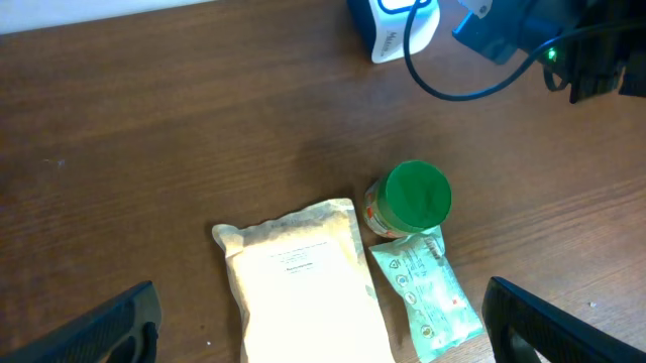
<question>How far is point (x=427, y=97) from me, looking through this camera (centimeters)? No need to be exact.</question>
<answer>43 centimeters.</answer>
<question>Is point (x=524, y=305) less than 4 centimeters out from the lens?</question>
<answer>No.</answer>
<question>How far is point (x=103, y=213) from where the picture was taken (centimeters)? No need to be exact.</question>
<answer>33 centimeters.</answer>
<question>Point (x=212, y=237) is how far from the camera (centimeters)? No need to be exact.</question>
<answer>34 centimeters.</answer>
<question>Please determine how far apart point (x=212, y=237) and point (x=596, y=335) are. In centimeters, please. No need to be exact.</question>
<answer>33 centimeters.</answer>
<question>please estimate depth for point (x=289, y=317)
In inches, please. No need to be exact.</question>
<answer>12 inches.</answer>
